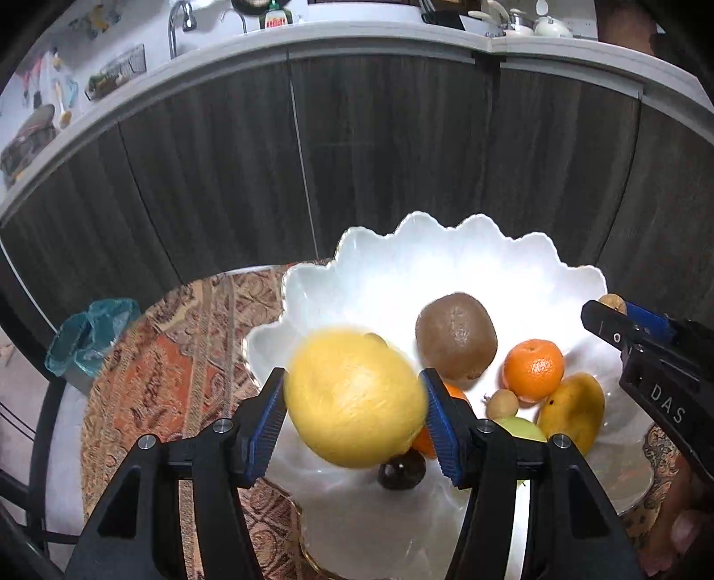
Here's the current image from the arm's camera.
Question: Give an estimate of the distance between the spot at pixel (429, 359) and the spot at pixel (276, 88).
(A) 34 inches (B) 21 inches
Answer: (B)

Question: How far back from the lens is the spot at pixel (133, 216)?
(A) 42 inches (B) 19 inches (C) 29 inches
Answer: (B)

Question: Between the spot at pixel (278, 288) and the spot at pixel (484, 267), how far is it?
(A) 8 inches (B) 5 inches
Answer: (A)

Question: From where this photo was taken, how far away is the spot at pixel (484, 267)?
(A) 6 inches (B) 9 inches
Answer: (B)

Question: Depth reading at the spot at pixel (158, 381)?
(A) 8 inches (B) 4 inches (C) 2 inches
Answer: (A)

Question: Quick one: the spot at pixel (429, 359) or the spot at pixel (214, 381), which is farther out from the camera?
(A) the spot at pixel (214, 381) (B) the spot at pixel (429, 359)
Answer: (A)

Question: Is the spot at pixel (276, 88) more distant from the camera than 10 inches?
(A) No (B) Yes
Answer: (B)

